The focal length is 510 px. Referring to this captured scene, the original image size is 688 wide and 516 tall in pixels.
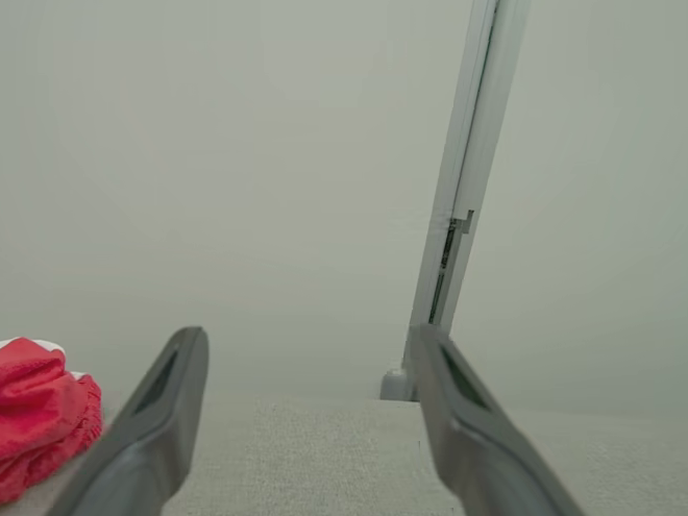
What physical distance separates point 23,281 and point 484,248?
2.166 ft

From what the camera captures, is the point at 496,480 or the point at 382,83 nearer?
the point at 496,480

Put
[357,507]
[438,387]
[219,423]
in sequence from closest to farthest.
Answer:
[438,387]
[357,507]
[219,423]

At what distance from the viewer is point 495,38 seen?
69.6cm

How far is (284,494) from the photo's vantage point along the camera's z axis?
0.31m

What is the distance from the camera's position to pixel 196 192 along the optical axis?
2.265 ft

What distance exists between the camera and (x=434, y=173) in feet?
2.38

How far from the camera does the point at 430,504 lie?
316 mm

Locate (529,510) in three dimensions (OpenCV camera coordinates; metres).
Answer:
(0.024, 0.033, 0.064)

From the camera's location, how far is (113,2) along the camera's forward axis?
62.3cm

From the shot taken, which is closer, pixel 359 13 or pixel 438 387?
pixel 438 387

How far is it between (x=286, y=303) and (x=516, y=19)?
48.7 cm

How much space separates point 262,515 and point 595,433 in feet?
1.06

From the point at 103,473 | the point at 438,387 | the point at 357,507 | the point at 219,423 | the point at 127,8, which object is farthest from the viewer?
the point at 127,8

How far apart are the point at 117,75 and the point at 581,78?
1.986 ft

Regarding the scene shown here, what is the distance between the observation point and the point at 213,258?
716 mm

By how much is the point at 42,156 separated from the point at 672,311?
95.5 centimetres

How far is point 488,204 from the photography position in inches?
29.33

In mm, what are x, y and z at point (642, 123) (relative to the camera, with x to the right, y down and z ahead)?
(416, -186, 740)

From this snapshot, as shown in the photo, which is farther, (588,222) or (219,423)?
(588,222)

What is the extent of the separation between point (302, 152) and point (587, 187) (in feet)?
1.34

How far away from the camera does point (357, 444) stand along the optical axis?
0.38 m

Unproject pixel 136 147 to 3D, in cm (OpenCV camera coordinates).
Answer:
(-27.1, -14.3, 66.7)
